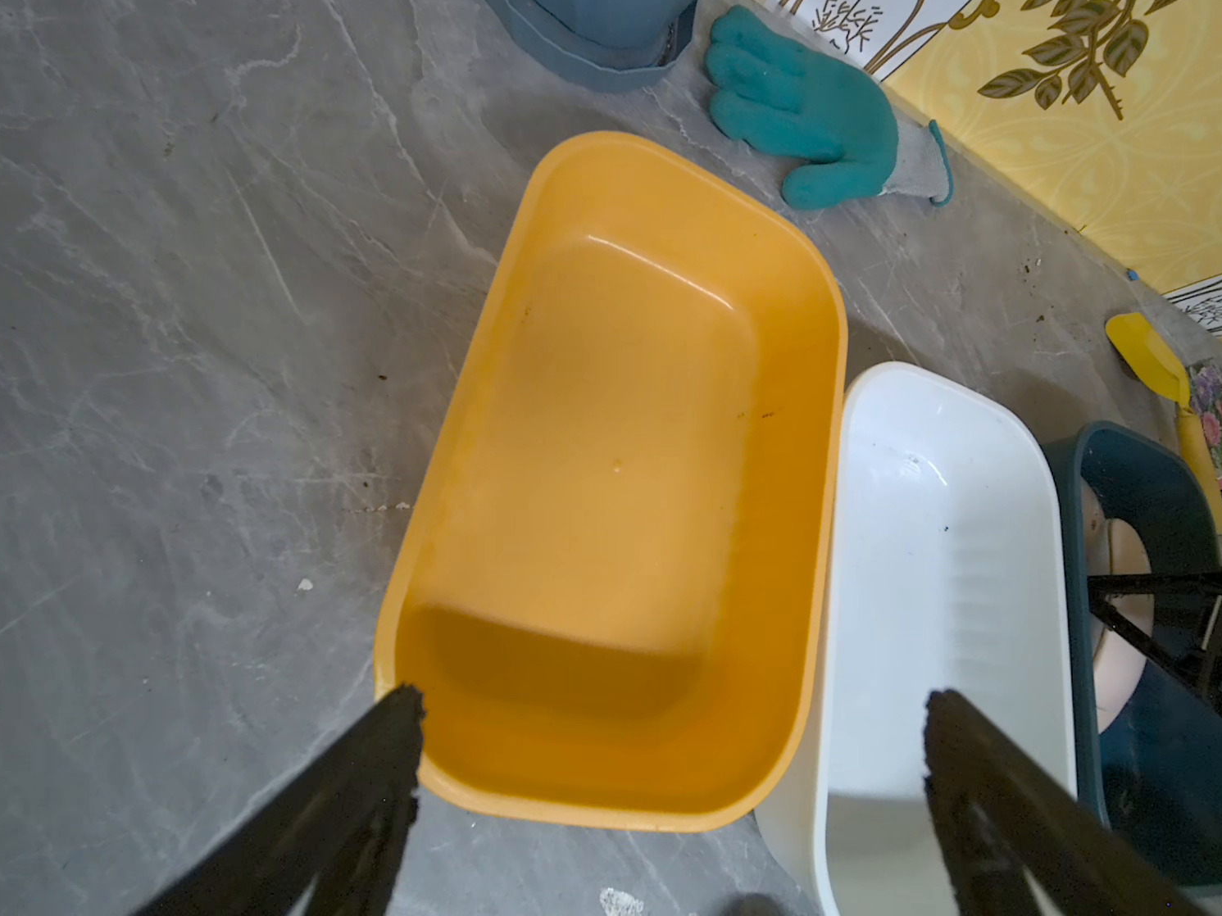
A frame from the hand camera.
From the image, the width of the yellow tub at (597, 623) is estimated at 161 millimeters.
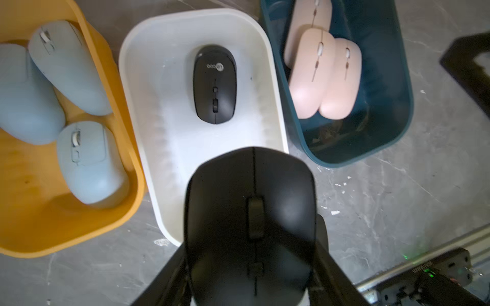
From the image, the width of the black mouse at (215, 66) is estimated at 56 millimeters.
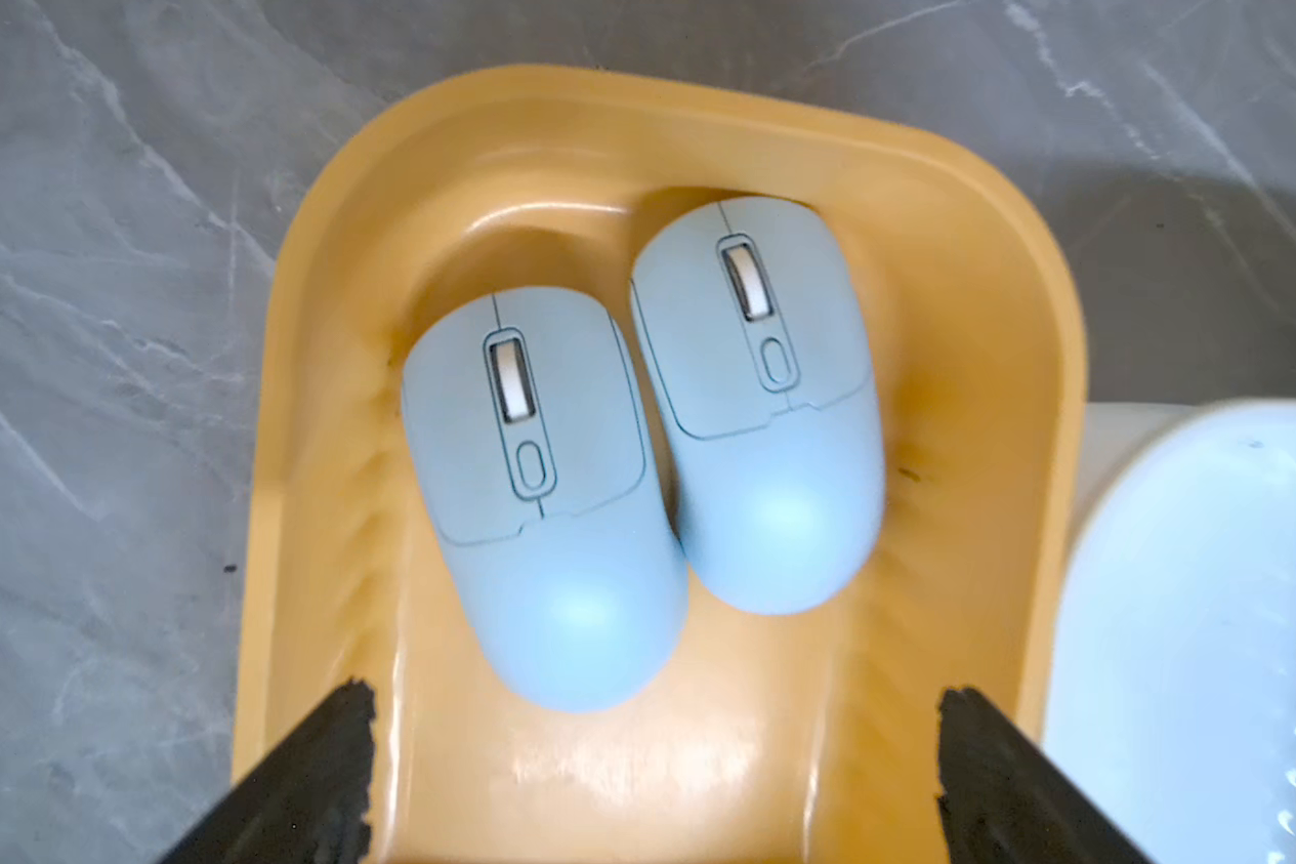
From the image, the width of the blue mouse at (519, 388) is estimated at 55 millimeters.
